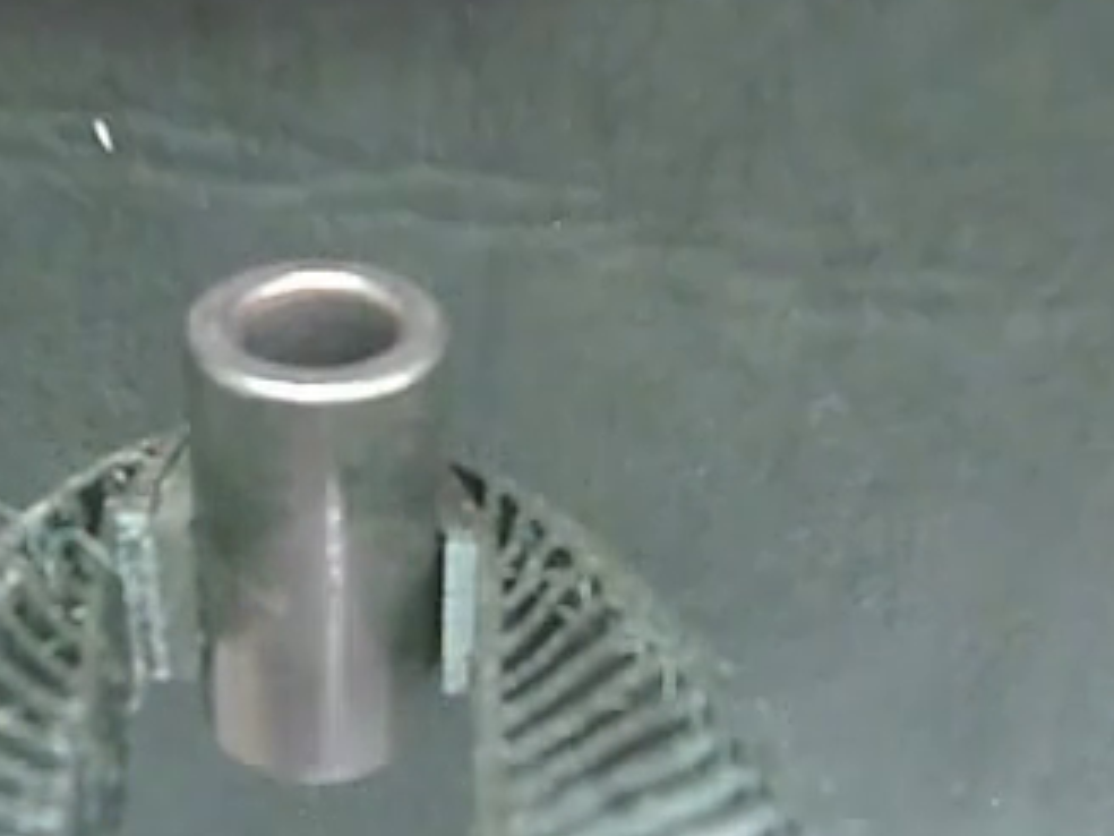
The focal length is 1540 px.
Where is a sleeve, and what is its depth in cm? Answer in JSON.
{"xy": [324, 531], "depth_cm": 11.4}
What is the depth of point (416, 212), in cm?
26.4
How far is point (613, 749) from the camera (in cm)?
9.6
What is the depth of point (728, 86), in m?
0.258
